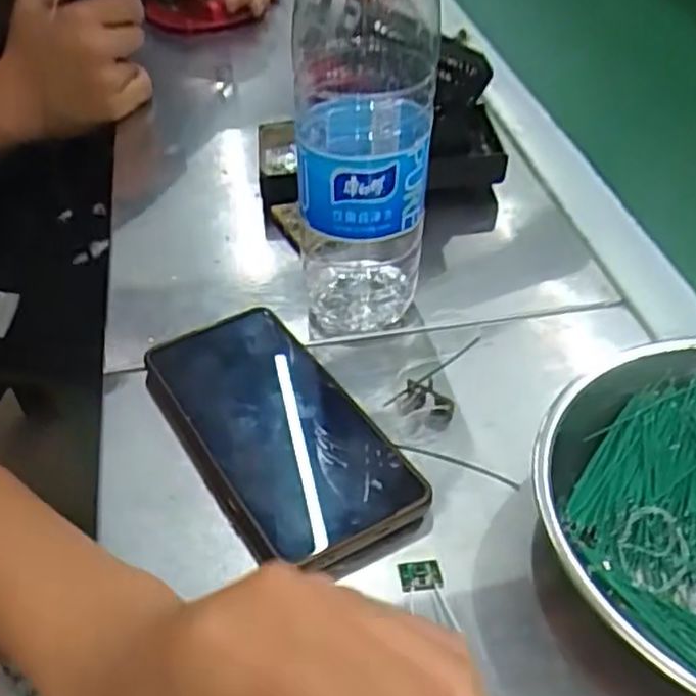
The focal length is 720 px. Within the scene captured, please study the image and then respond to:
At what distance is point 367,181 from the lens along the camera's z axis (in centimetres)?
35.0

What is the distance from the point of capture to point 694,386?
13.98 inches

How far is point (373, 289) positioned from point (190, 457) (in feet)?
0.501

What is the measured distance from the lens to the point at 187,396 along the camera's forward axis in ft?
1.207

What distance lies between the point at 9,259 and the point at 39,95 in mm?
170

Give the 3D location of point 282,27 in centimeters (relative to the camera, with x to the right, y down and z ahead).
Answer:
(-7.2, -31.4, 76.7)

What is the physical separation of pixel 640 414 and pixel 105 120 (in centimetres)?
51.1

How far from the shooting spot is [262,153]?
0.556 m

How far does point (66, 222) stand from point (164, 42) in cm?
21.1

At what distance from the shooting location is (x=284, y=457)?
0.326 metres

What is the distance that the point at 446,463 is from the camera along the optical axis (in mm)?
344

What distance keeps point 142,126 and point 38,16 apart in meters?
0.113

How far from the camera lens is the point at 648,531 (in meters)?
0.302

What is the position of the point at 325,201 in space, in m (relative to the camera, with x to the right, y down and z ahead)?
(-0.013, -0.067, 0.356)

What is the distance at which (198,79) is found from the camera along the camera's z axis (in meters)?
0.797

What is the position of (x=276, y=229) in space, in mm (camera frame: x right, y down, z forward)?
(-53, -78, 509)

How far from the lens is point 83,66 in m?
0.616

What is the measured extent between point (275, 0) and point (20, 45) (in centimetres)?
33.9
